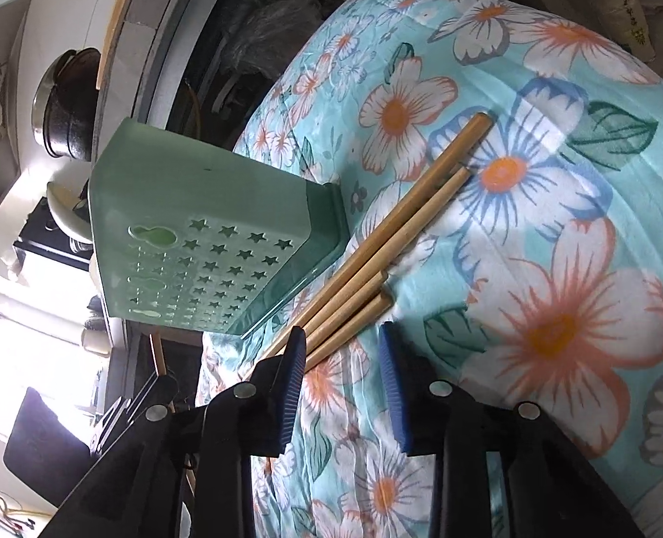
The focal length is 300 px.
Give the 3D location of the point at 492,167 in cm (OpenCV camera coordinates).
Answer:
(5.4, -3.4, 8.7)

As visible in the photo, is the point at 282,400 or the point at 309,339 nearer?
the point at 282,400

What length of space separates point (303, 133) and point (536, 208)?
0.205 m

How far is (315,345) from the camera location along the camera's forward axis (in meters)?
0.156

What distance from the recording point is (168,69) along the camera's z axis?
1.060 feet

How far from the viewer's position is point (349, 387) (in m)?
0.134

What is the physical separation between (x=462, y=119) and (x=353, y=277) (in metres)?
0.084

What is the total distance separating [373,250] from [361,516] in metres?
0.124

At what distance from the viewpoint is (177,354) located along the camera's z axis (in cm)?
147.1

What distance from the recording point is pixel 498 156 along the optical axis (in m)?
0.084

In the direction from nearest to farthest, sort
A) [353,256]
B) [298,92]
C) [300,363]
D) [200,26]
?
[300,363] < [353,256] < [298,92] < [200,26]

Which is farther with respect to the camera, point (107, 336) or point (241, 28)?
point (107, 336)

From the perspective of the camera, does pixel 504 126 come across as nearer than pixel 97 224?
Yes

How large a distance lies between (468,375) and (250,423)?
0.218ft

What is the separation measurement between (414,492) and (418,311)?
0.070 m

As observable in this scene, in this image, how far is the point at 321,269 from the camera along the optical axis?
180mm

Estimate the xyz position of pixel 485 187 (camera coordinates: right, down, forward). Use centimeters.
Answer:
(5.2, -2.8, 9.0)

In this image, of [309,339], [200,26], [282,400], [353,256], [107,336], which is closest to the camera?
[282,400]

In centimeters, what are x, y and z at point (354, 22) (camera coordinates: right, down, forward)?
(1.9, -23.0, 20.8)

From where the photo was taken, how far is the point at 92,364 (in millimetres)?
1284

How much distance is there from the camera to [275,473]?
16.9 cm

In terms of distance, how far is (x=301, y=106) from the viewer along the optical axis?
24.2 cm
